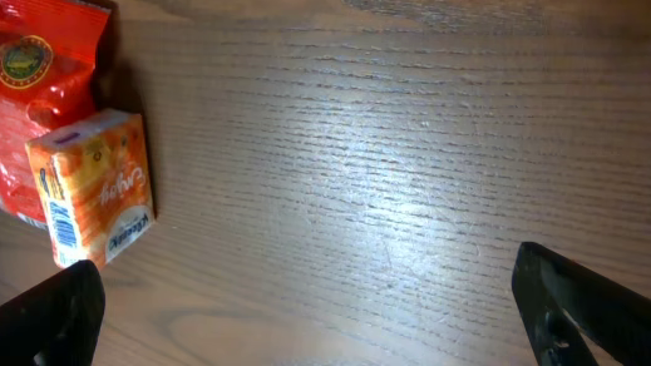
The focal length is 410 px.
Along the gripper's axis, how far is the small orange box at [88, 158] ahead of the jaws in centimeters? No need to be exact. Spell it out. Ten centimetres
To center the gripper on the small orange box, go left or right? Left
